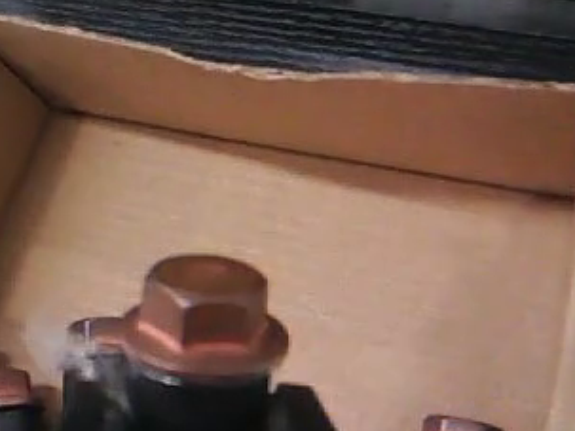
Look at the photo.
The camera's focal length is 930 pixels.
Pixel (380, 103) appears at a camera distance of 19.0 cm.
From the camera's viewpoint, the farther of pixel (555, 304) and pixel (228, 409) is pixel (555, 304).
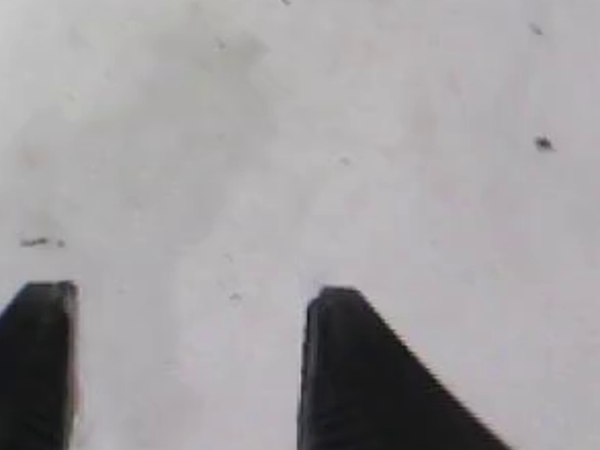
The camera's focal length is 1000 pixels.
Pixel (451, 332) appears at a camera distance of 30.8 cm.
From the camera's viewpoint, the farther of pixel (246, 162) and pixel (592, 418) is pixel (246, 162).
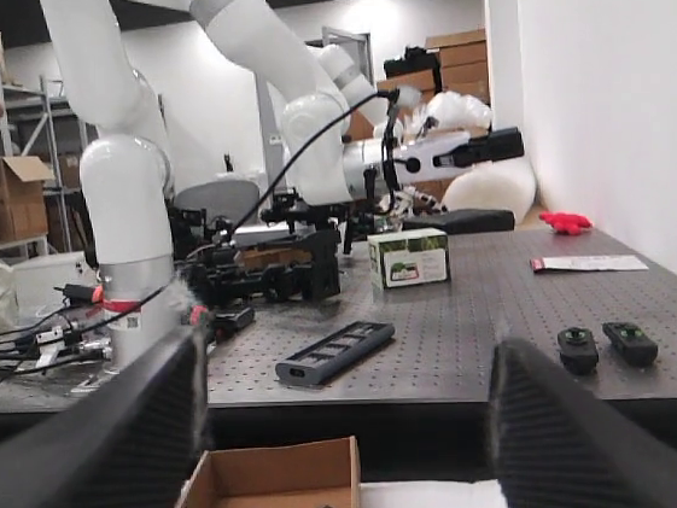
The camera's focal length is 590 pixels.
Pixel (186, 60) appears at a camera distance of 652.2 cm.
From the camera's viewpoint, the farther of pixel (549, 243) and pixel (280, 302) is pixel (549, 243).
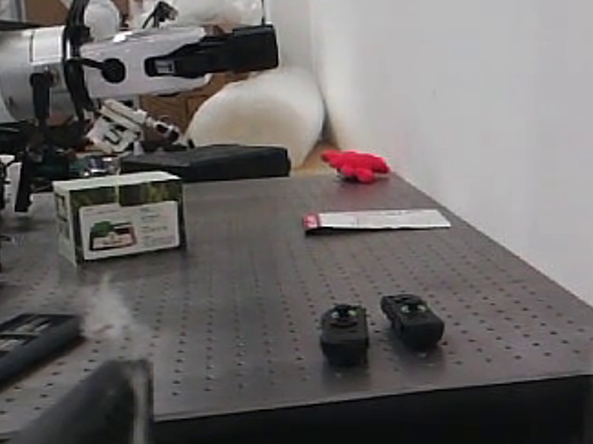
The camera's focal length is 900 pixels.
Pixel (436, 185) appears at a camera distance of 143.6 cm.
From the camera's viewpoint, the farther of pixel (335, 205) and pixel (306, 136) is pixel (306, 136).
